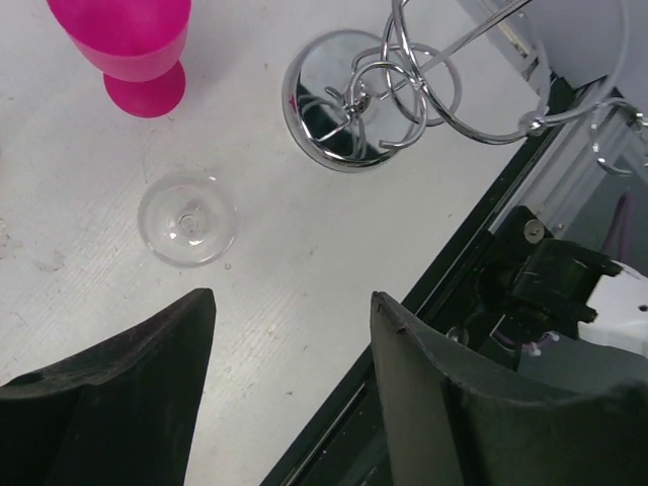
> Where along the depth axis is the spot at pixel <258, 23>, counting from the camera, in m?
0.445
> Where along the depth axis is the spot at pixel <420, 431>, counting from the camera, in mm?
83
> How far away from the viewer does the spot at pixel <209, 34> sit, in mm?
431
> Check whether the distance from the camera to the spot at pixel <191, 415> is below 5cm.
no
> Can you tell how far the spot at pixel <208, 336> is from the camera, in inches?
5.5
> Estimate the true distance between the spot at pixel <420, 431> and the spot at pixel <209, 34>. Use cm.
44.4
